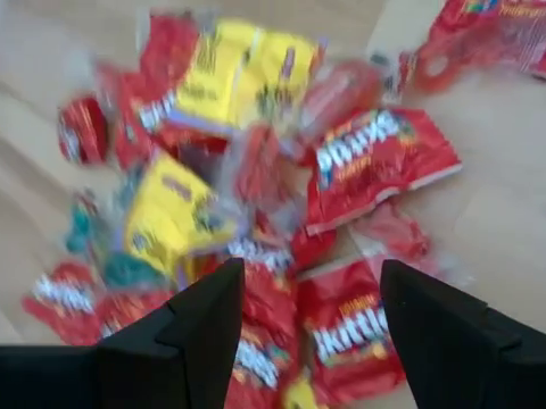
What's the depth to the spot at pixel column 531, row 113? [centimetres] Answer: 17.4cm
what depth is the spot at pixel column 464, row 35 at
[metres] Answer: 0.184m
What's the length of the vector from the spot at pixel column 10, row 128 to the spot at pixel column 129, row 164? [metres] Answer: 0.207m
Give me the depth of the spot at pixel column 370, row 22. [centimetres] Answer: 21.7cm
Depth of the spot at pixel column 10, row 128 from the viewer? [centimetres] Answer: 38.2cm
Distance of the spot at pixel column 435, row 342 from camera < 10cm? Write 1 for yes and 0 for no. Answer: 1
